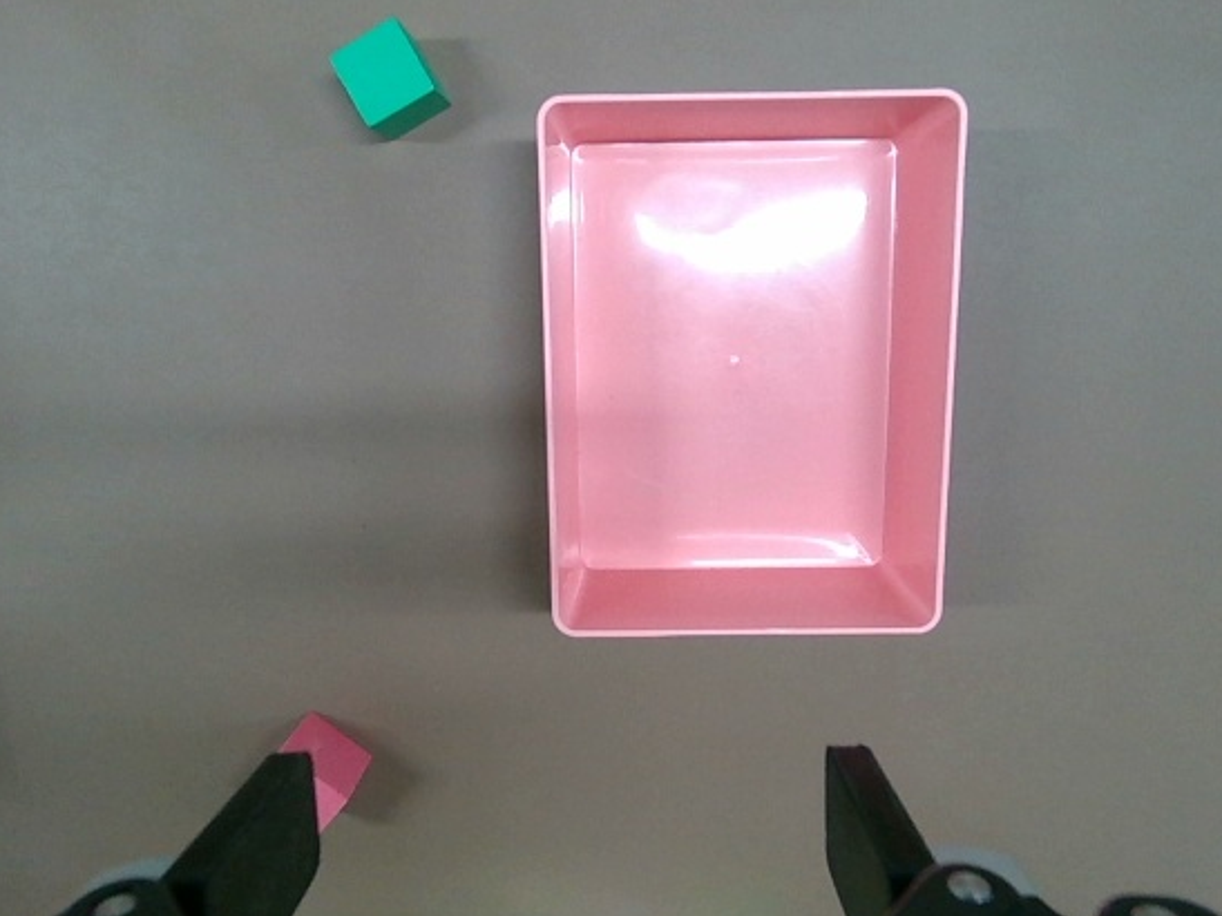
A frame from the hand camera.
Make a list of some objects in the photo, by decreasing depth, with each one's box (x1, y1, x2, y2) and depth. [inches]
- pink plastic tray: [538, 92, 967, 637], 23.4 in
- green cube: [331, 18, 449, 139], 20.8 in

